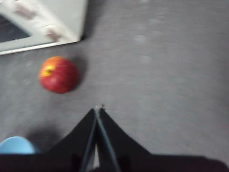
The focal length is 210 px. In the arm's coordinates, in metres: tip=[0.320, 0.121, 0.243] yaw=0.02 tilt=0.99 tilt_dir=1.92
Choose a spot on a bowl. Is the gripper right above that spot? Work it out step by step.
Bowl: pixel (13, 146)
Where the gripper would land: (163, 163)
Offset right in the picture ≈ -0.275 m
Offset up in the picture ≈ 0.043 m
Picture right, in the arm's axes = (cos(yaw), sin(yaw)) = (cos(0.02), sin(0.02)) = (1.000, 0.020)
Picture up, in the arm's axes = (-sin(yaw), cos(yaw)) = (-0.020, 1.000)
Move = offset right × picture right + offset up × picture up = -0.275 × (1.000, 0.020) + 0.043 × (-0.020, 1.000) = (-0.276, 0.037) m
Goal = tip + move = (0.320, 0.121) + (-0.276, 0.037) = (0.044, 0.158) m
Length of the move = √((-0.276)² + 0.037²) = 0.278 m
Lined up (within 0.02 m)? 0.278 ≥ 0.02, so no
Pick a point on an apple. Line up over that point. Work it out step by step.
Apple: pixel (58, 75)
Where the gripper would land: (163, 163)
Offset right in the picture ≈ -0.157 m
Offset up in the picture ≈ 0.152 m
Picture right, in the arm's axes = (cos(yaw), sin(yaw)) = (cos(0.02), sin(0.02)) = (1.000, 0.020)
Picture up, in the arm's axes = (-sin(yaw), cos(yaw)) = (-0.020, 1.000)
Move = offset right × picture right + offset up × picture up = -0.157 × (1.000, 0.020) + 0.152 × (-0.020, 1.000) = (-0.160, 0.149) m
Goal = tip + move = (0.320, 0.121) + (-0.160, 0.149) = (0.160, 0.270) m
Length of the move = √((-0.160)² + 0.149²) = 0.219 m
Lined up already (within 0.02 m)? 0.219 ≥ 0.02, so no
